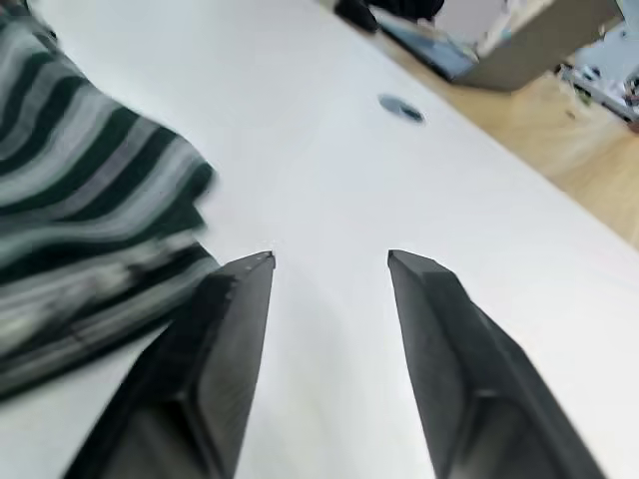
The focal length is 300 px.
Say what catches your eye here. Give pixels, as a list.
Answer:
- shirt [80, 229]

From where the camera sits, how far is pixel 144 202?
0.154 metres

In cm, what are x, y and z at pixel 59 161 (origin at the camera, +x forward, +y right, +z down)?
(15.0, -13.1, -4.6)

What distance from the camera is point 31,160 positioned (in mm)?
147

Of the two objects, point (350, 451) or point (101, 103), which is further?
point (101, 103)

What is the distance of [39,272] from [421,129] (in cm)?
36.1

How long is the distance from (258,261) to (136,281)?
0.227ft

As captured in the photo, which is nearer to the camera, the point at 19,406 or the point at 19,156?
the point at 19,406

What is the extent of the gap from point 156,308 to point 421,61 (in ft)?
2.064

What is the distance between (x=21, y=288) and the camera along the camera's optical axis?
10.6 cm

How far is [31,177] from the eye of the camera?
0.466 ft

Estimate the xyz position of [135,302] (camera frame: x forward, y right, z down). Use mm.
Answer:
(122, -76, 20)

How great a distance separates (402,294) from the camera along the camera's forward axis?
0.085 metres

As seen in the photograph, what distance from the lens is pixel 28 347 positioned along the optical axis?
3.96 inches

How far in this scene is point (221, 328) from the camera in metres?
0.062

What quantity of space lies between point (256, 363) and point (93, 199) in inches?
4.95

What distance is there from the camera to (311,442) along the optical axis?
0.113m

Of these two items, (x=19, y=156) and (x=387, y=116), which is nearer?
(x=19, y=156)
